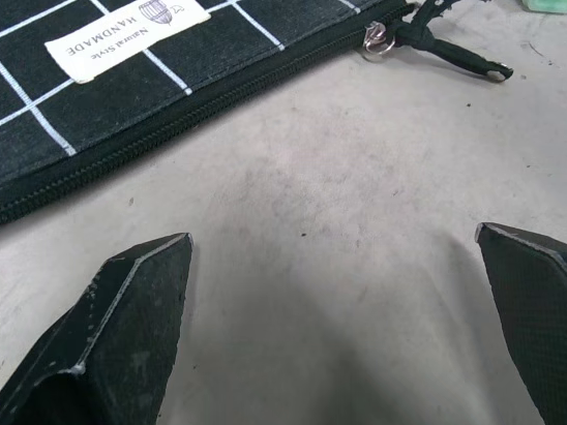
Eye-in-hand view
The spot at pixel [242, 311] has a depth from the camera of 10.0 centimetres.
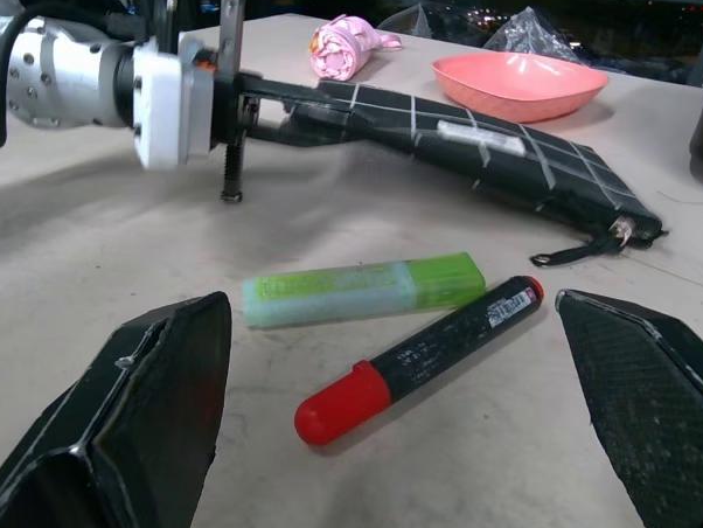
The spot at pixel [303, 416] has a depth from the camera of 16.0 centimetres.
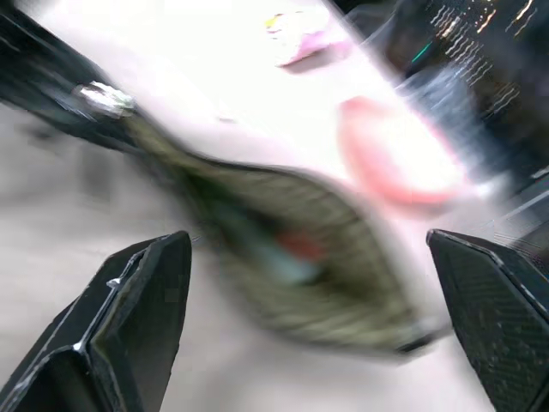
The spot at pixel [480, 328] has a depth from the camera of 7.5 centimetres.
